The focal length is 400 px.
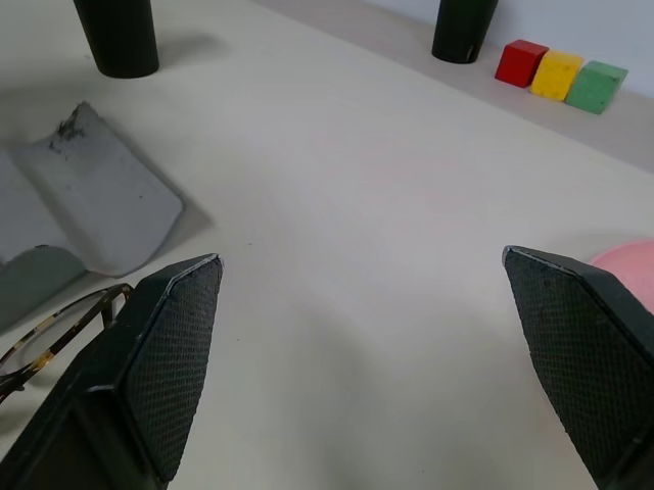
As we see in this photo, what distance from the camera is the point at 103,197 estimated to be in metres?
0.261

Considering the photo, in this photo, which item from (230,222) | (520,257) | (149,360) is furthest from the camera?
(230,222)

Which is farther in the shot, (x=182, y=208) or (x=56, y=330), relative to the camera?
(x=182, y=208)

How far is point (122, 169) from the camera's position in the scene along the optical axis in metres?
0.285

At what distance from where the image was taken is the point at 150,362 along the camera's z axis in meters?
0.062

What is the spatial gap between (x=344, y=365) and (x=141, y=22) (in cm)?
38.0

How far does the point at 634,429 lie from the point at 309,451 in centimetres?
11.9

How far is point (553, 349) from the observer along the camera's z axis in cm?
7.9

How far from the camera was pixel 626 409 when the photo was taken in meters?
0.060

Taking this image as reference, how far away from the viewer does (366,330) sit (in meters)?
0.201

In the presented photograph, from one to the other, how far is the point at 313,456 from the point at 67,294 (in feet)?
0.482

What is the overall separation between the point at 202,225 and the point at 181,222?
0.014m

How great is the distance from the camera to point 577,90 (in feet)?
1.402

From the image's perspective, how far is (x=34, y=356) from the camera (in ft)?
0.575

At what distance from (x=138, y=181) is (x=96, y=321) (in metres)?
0.119

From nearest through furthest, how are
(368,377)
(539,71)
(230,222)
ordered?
(368,377)
(230,222)
(539,71)

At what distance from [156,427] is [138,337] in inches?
0.61

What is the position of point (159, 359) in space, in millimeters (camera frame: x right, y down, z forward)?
(-27, 19, 65)

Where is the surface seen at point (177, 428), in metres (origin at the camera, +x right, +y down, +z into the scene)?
(-0.026, 0.033, 0.070)

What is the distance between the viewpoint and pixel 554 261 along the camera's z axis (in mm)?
82

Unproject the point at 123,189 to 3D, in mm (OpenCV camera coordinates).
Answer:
(-135, -35, 269)

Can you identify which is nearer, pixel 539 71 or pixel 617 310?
pixel 617 310

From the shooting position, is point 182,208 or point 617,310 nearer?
point 617,310
